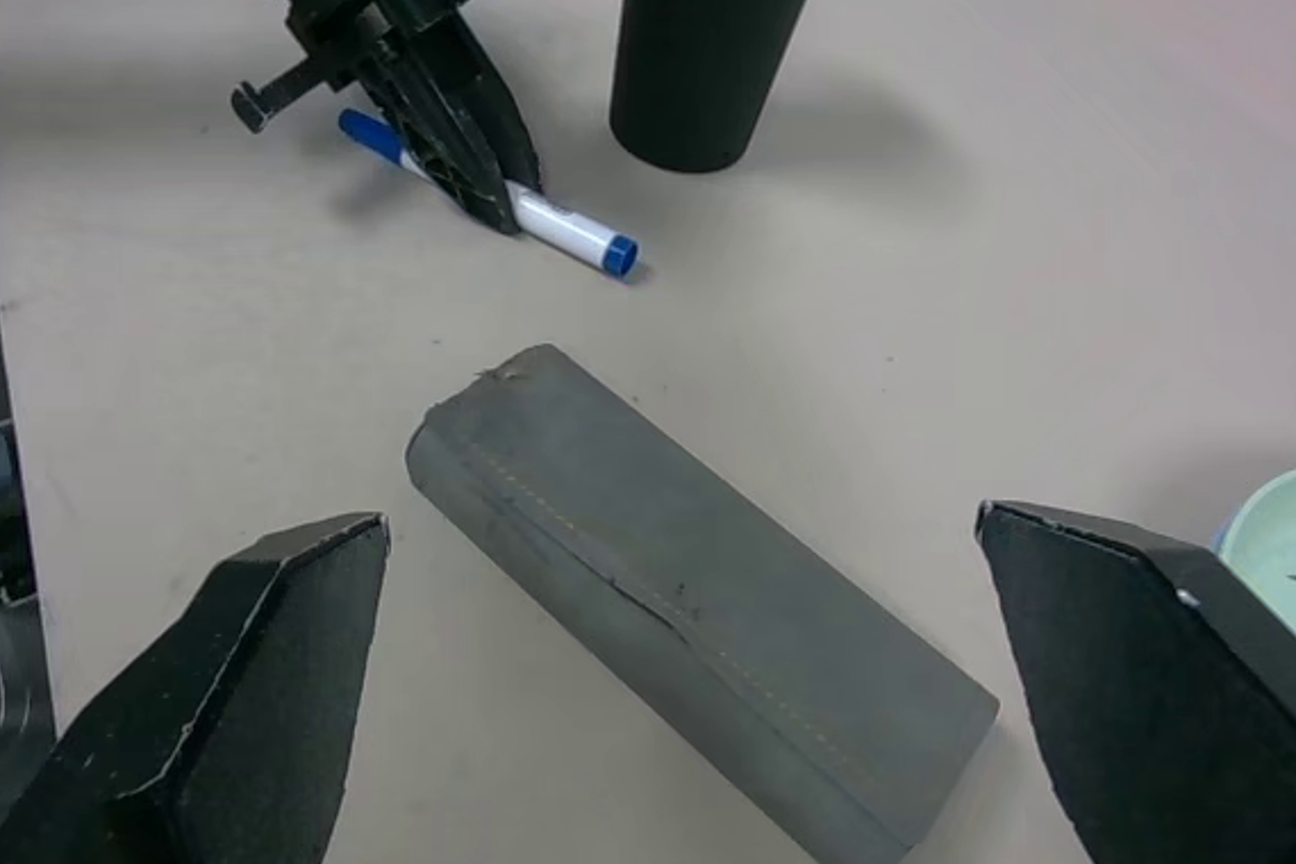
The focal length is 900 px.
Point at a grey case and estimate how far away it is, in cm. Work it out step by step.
Location: (692, 615)
Endpoints: (442, 400), (941, 809)
Size in the image = sqrt((941 - 442)^2 + (809 - 400)^2) = 645 px
Physical size ≈ 15.0 cm
Distance = focal length * physical size / size in the image = 900 * 15.0 / 645 = 20.9 cm
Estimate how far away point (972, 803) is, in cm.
21.8
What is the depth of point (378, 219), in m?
0.31
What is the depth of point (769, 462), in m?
0.27
